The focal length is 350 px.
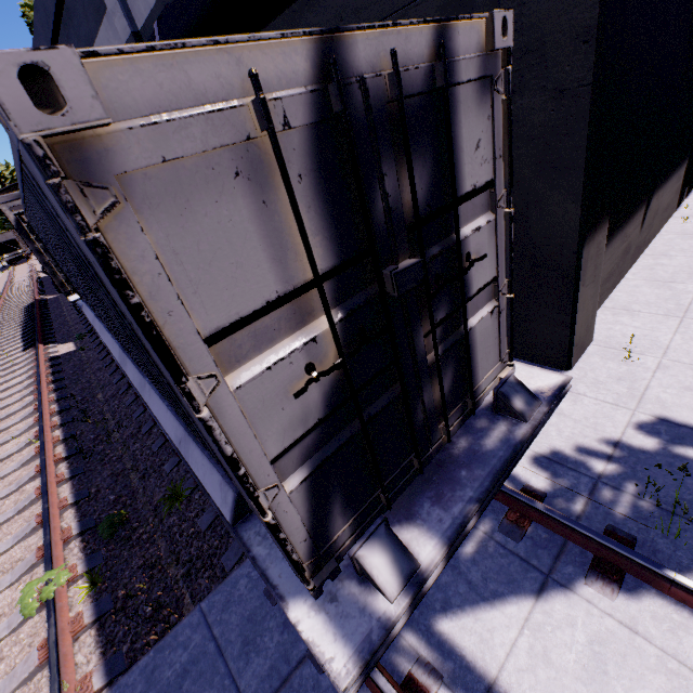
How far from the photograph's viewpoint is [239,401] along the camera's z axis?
4.94 feet

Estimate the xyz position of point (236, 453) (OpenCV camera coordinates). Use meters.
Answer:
(-0.49, 0.48, 1.54)

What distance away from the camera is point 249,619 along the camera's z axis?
347 cm

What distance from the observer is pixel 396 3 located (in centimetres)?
450

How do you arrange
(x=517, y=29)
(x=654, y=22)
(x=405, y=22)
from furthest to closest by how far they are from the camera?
(x=654, y=22), (x=517, y=29), (x=405, y=22)

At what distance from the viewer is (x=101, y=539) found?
191 inches

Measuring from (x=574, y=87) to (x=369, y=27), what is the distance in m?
3.31

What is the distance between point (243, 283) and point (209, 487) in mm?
2324

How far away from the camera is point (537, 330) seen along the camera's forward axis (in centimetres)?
522

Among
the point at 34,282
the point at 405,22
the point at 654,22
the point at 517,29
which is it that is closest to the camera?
the point at 405,22

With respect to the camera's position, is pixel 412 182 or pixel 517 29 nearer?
pixel 412 182

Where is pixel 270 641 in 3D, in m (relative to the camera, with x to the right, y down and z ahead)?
(-0.72, 2.79, 3.27)

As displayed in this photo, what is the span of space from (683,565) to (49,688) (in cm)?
607

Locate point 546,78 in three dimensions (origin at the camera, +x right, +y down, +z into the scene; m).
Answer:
(2.10, -2.82, 3.65)

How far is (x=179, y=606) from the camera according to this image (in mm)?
3895

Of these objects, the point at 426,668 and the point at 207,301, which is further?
the point at 426,668

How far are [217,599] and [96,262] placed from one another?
4.05 m

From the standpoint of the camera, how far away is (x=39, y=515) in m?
5.31

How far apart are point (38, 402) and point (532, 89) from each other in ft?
37.2

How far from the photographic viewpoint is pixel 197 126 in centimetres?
114

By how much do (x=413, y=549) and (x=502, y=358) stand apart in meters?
1.83

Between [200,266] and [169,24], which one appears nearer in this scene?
[200,266]

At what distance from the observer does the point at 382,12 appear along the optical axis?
4676mm
